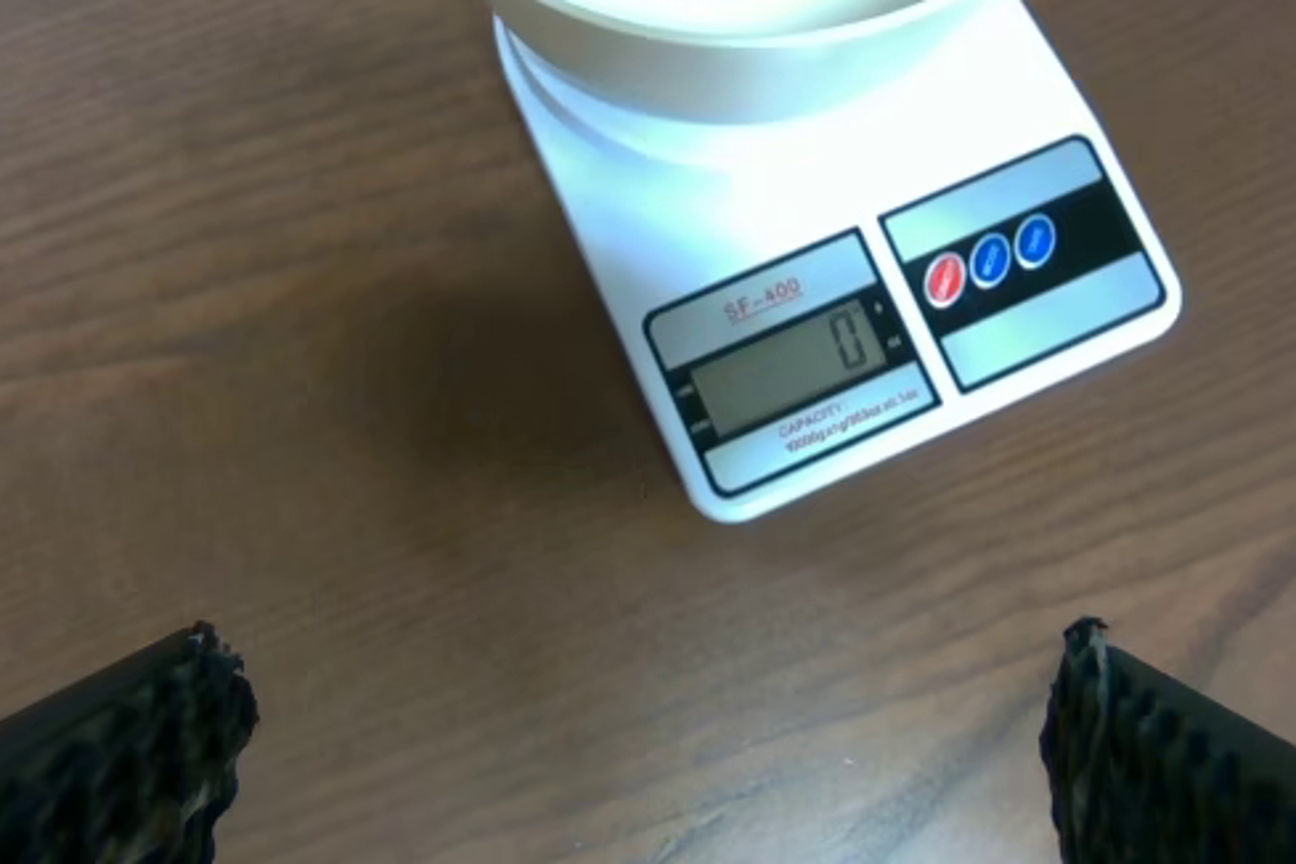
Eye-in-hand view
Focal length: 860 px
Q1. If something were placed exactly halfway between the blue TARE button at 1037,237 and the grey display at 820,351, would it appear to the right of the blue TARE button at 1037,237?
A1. No

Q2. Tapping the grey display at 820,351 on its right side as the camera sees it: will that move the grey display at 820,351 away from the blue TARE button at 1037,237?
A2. Yes

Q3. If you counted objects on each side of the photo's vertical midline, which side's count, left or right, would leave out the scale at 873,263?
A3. Left

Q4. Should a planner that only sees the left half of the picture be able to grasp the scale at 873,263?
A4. No

